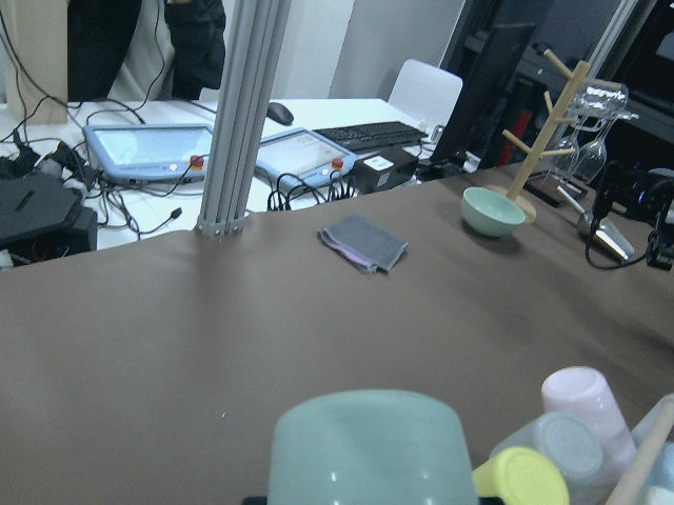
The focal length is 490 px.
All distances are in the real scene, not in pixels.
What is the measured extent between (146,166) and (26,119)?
279 millimetres

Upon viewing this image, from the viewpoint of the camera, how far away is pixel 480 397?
2.061 feet

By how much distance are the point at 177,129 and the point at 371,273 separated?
2.161 feet

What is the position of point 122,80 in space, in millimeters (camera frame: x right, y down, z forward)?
(-580, -473, 1321)

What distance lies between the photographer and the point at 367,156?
1.41 m

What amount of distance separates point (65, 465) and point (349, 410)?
39.4cm

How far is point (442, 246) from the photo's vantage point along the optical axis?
3.047 feet

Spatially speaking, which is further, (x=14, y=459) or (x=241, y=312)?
(x=241, y=312)

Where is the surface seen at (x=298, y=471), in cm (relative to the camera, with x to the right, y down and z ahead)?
(-1.0, 5.6, 12.7)

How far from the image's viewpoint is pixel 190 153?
42.93 inches

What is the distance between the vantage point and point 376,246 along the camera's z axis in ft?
2.76

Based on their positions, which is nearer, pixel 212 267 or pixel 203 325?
pixel 203 325

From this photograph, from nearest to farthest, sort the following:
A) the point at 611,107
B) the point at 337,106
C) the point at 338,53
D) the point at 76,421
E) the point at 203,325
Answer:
the point at 76,421, the point at 203,325, the point at 611,107, the point at 337,106, the point at 338,53

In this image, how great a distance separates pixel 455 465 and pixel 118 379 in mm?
454

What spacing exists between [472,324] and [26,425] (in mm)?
580

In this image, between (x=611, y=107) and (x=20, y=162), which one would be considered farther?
(x=611, y=107)

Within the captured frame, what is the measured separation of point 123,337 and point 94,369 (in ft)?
0.17

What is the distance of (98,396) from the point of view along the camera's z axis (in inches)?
18.77

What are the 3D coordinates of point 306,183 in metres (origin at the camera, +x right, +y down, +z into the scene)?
(-0.065, -0.152, 1.037)

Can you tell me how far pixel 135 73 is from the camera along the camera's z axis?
1.31 m

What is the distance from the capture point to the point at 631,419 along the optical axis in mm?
677

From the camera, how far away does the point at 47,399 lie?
459 mm

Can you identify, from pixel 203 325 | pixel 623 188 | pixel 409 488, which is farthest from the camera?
pixel 623 188
